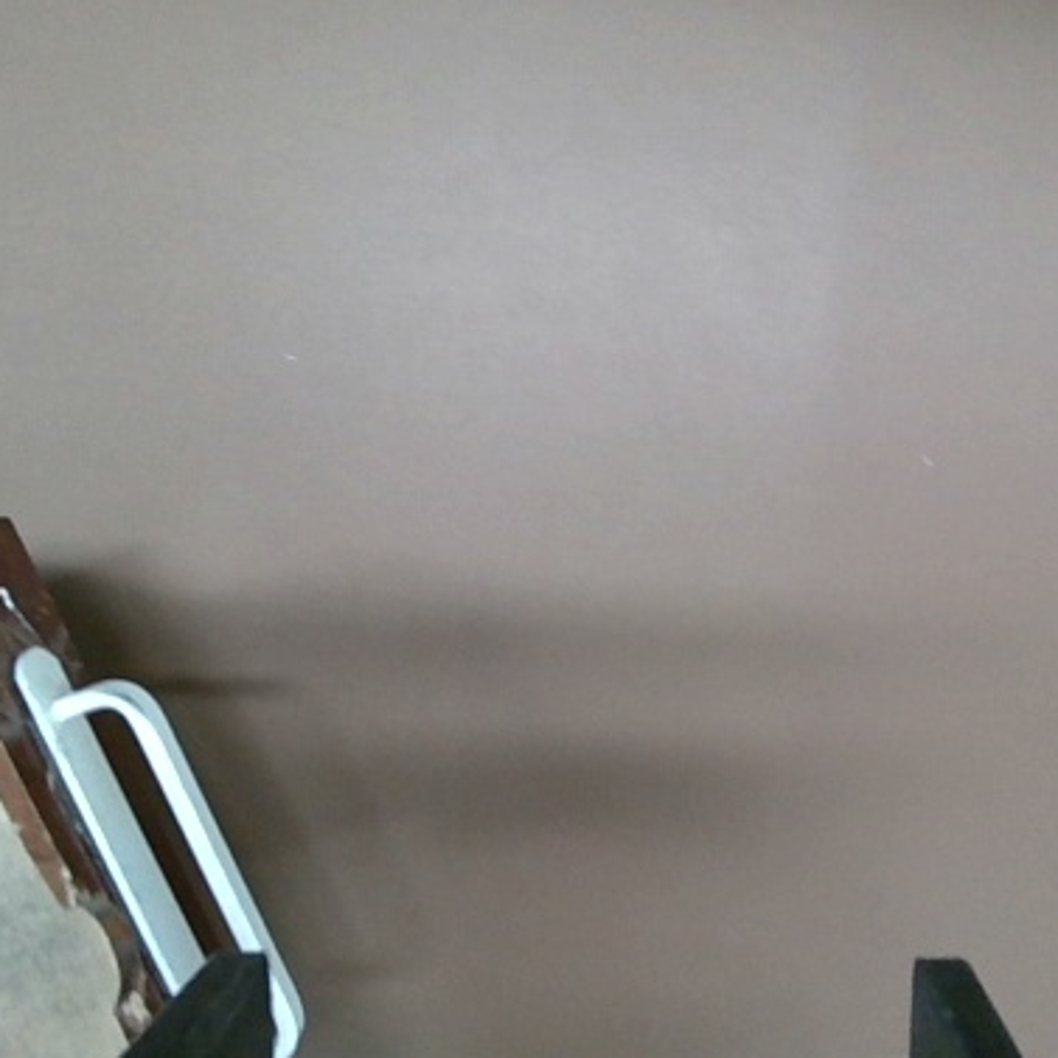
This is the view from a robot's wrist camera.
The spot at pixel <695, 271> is 0.0 cm above the table.
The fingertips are 42.5 cm off the table.
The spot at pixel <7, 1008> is 16.2 cm above the table.
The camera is 57.8 cm above the table.
